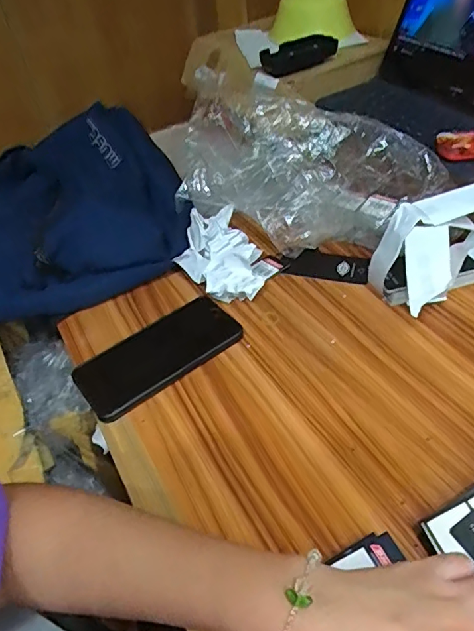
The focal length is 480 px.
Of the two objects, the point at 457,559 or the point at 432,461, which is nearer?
the point at 457,559

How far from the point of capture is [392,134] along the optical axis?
0.492 m

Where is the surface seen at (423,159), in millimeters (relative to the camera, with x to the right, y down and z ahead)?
(195, -164, 502)

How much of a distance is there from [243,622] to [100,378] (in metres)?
0.286

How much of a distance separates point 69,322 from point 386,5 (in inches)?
26.66

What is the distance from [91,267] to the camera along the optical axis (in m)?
0.556

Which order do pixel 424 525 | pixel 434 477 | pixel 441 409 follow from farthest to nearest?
pixel 441 409 > pixel 434 477 > pixel 424 525

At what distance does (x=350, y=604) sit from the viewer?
245 mm

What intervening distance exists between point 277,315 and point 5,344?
1.192 ft

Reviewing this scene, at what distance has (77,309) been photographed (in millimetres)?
572

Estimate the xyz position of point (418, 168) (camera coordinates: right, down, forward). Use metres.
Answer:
(0.192, -0.155, 0.505)

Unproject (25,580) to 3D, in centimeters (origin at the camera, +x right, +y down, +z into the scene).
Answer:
(-12.4, 15.6, 28.0)

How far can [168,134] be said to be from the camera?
855 millimetres

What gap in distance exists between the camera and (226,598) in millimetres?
257

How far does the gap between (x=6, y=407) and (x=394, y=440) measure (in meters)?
0.368

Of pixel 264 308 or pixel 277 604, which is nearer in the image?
pixel 277 604

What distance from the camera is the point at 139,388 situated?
0.460 meters

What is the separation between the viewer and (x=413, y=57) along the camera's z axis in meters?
0.648

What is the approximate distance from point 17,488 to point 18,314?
0.283 metres

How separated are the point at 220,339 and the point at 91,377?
0.445 feet

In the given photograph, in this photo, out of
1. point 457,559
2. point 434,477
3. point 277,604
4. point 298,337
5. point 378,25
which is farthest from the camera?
point 378,25

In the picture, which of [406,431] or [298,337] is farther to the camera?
[298,337]

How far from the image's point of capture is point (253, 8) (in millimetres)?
1172
